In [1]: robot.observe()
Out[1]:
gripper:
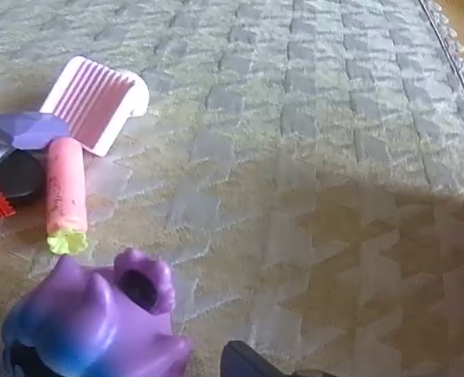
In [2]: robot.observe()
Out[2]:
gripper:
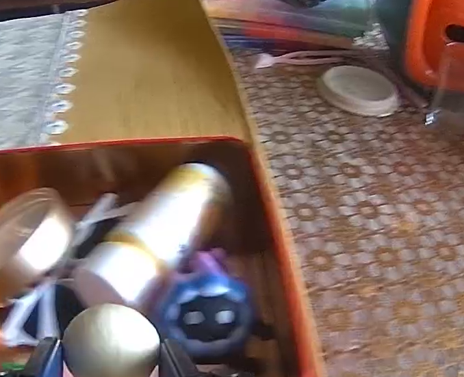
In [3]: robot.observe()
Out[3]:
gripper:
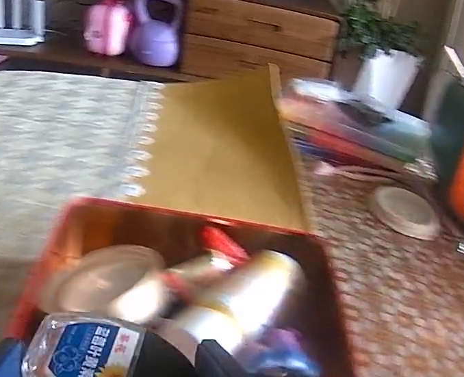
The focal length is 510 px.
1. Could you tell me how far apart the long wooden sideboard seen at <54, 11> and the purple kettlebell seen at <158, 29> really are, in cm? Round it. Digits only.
56
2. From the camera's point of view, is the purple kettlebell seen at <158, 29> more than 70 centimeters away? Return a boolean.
True
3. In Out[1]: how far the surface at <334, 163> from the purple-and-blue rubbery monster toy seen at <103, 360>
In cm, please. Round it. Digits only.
18
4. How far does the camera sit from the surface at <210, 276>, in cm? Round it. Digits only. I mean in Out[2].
24
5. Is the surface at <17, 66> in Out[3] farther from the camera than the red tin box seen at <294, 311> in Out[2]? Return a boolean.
True
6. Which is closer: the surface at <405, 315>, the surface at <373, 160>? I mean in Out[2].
surface at <405, 315>
